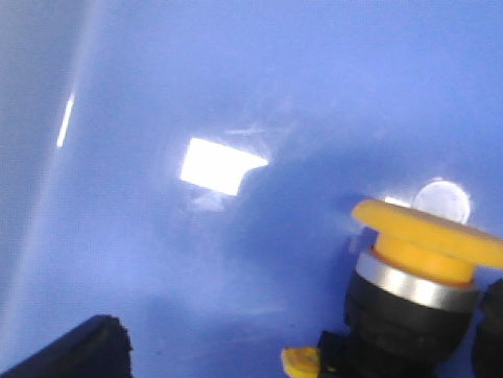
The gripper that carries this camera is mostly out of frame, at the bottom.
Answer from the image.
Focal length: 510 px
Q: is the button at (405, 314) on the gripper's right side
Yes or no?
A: yes
